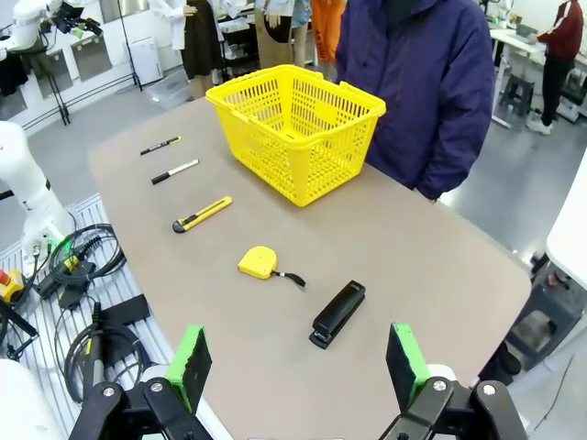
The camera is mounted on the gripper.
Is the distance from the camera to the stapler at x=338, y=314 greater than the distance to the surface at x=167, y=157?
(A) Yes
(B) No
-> B
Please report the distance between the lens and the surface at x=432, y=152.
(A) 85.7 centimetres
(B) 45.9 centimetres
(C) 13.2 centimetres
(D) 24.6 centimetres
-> A
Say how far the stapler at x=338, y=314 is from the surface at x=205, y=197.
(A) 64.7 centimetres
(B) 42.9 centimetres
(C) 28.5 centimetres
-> B
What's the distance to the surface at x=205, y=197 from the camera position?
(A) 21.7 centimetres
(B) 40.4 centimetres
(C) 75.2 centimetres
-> C
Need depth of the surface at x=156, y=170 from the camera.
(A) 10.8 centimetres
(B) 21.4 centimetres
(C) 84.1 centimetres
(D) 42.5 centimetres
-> C
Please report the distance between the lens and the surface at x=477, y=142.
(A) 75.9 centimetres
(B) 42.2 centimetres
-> A
